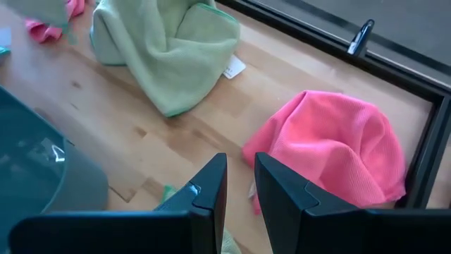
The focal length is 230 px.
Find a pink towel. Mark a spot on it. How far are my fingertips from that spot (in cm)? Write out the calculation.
Where the fingertips would meet: pixel (245, 165), depth ≈ 10.9 cm
Pink towel: pixel (338, 142), depth ≈ 27.5 cm
Forward = object depth − fingertip depth = 27.5 − 10.9 = 16.6 cm
Right of the fingertips ≈ 12.8 cm
Down from the fingertips ≈ 0.1 cm
Distance = √(forward² + right² + down²) = √(16.6² + 12.8² + 0.1²) = 21.0 cm
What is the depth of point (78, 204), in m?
0.217
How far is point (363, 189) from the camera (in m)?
0.259
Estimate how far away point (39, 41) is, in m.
0.398
